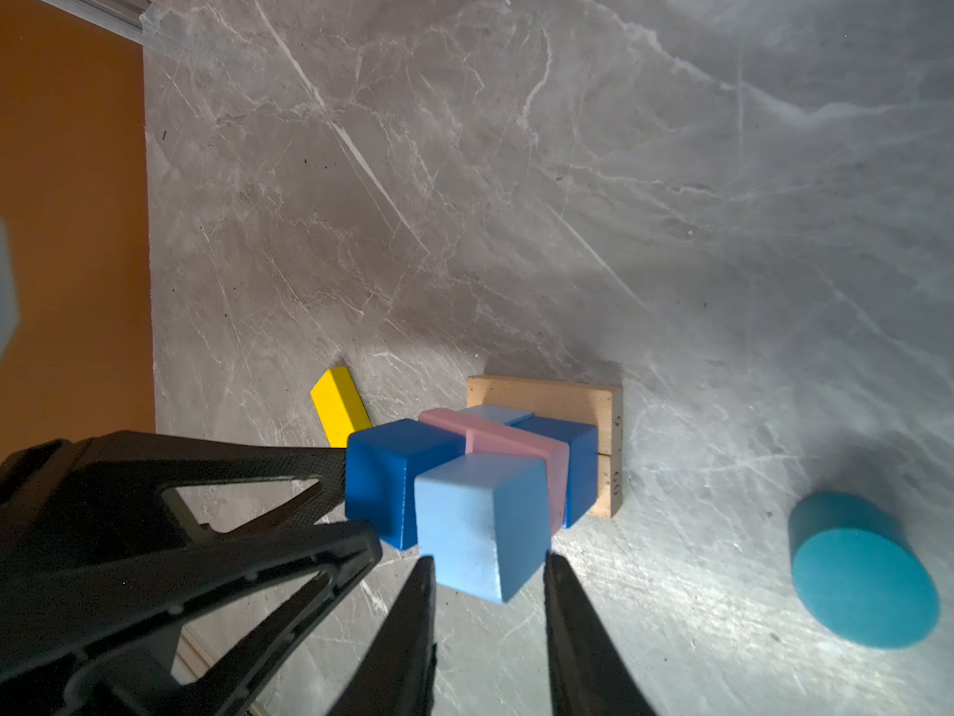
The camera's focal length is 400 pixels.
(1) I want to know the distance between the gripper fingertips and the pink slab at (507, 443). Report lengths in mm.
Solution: 48 mm
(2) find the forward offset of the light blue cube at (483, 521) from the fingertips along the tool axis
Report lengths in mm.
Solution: 14 mm
